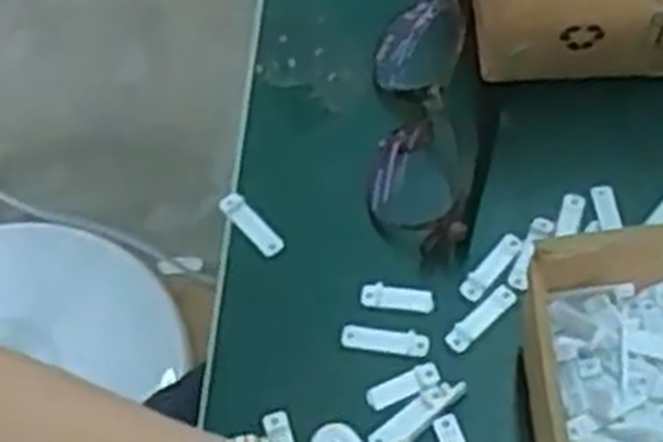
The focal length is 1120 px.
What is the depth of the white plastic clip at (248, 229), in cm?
51.0
